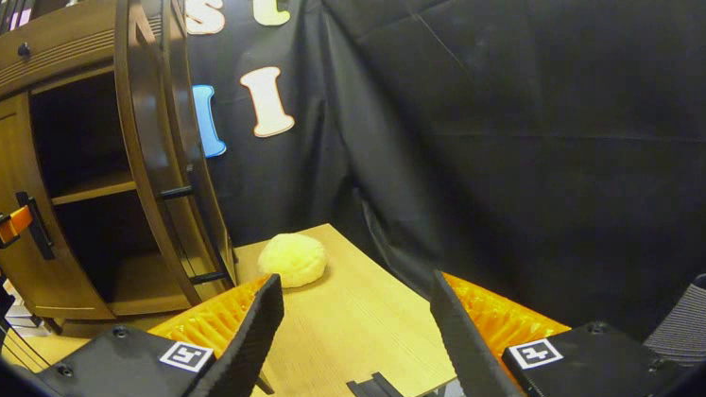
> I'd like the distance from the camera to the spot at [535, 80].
17.2 inches.
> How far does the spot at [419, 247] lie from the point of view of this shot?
41.7 inches.
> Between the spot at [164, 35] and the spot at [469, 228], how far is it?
35.4 inches.
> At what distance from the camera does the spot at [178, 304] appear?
20.2 inches.
